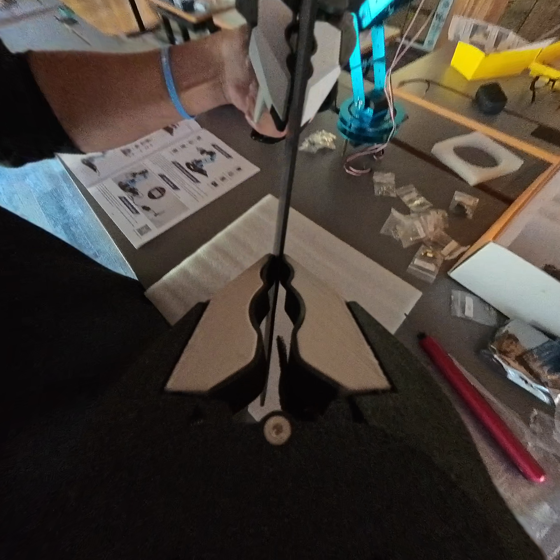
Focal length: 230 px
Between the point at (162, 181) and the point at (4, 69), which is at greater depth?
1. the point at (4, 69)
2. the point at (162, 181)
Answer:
2.
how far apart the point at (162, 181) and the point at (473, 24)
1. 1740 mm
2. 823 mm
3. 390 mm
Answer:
1.
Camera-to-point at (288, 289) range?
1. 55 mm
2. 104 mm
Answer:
2.
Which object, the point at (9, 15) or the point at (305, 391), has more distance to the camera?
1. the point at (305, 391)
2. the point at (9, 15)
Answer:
2.
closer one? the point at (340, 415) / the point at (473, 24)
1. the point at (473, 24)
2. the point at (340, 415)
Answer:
2.
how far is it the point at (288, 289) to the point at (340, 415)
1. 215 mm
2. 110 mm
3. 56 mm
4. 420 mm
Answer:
3.
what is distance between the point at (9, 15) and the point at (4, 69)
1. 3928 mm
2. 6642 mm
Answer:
1.
